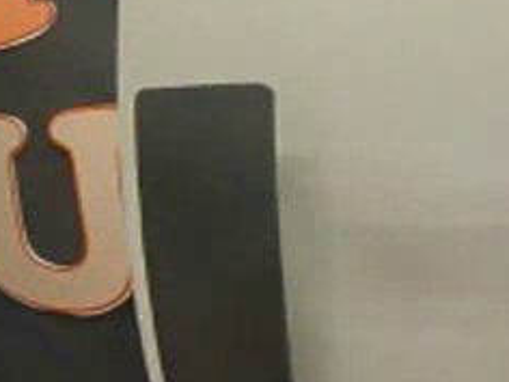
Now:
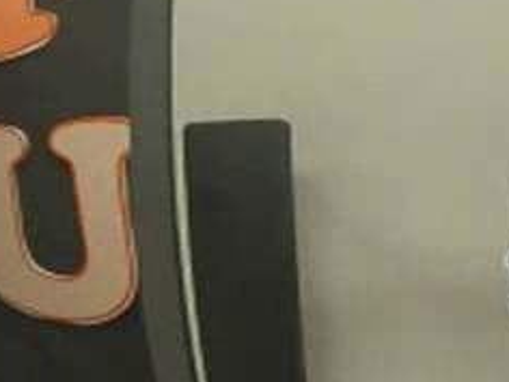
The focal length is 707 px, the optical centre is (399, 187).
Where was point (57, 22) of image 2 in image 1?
[55, 10]
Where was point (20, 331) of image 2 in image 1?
[21, 324]
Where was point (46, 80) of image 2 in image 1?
[45, 69]
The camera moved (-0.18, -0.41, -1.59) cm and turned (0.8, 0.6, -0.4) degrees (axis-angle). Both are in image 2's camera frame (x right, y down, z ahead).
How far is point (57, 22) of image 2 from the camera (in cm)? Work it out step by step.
Match in image 1: (55, 10)
Lens distortion: too large to triangulate
Estimated depth ≈ 68.5 cm
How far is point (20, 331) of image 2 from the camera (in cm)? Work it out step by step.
Match in image 1: (21, 324)
Lens distortion: too large to triangulate
Estimated depth ≈ 72.3 cm
